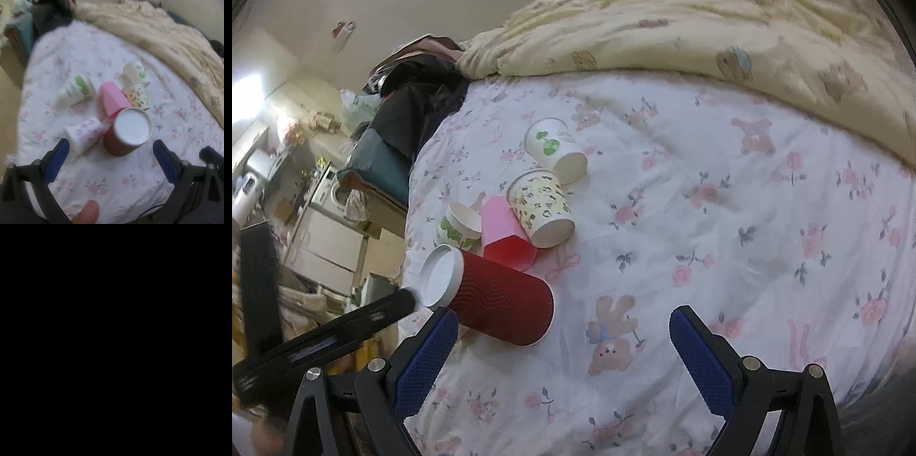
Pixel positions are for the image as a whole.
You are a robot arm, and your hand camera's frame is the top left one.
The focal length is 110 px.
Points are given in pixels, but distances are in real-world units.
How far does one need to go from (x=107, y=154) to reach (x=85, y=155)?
0.174 feet

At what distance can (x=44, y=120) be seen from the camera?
0.25 m

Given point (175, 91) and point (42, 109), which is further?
point (175, 91)

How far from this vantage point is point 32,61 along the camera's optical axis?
0.30 metres

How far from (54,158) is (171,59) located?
0.51m

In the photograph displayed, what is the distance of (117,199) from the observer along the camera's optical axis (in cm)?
18.6

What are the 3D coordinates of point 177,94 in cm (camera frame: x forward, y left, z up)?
(35.0, -25.5, 6.7)

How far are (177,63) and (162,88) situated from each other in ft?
0.51

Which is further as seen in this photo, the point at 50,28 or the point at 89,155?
the point at 50,28

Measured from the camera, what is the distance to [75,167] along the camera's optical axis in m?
0.21

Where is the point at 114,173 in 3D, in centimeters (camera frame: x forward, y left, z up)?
(22.3, -0.7, -14.8)

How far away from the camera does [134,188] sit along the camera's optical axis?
20.7 centimetres

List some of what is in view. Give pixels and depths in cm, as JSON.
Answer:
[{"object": "cartoon-print cup", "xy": [136, 94], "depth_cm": 25.7}, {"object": "pink cup", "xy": [113, 99], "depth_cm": 24.4}, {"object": "green-leaf cup", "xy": [134, 72], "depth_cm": 30.5}, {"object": "pink-patterned cup", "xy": [84, 134], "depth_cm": 19.8}, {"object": "dark red ribbed paper cup", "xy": [124, 136], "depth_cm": 14.2}, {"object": "green-print cup", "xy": [77, 91], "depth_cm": 24.3}]

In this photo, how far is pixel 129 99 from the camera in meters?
0.27

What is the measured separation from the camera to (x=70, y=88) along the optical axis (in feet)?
0.79

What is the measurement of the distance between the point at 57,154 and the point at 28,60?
0.51 meters

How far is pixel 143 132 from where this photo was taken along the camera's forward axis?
14.9cm

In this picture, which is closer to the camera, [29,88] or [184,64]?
[29,88]
